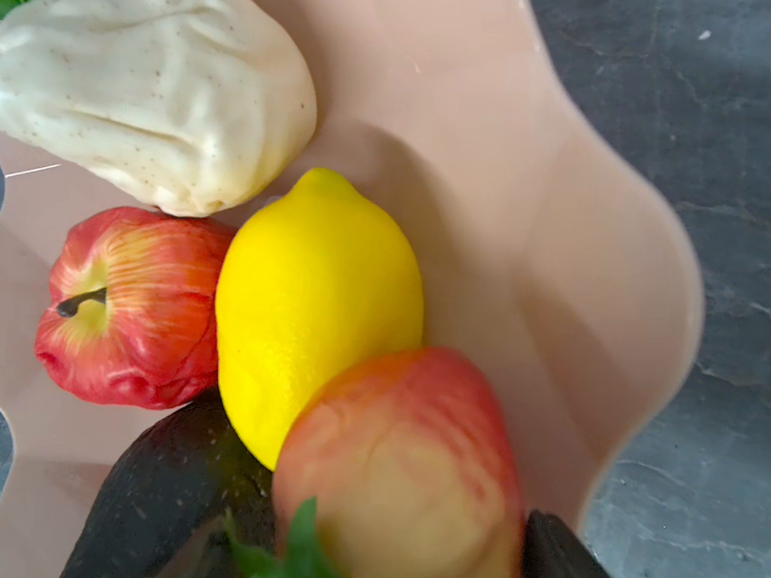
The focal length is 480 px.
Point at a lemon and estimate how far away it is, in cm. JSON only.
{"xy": [316, 309], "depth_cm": 12.0}
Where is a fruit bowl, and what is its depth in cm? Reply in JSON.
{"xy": [451, 62], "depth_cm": 13.0}
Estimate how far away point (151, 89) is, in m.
0.115
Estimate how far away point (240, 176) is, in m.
0.131
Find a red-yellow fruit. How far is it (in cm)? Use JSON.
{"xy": [406, 471], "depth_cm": 7.6}
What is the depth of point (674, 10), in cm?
14.3
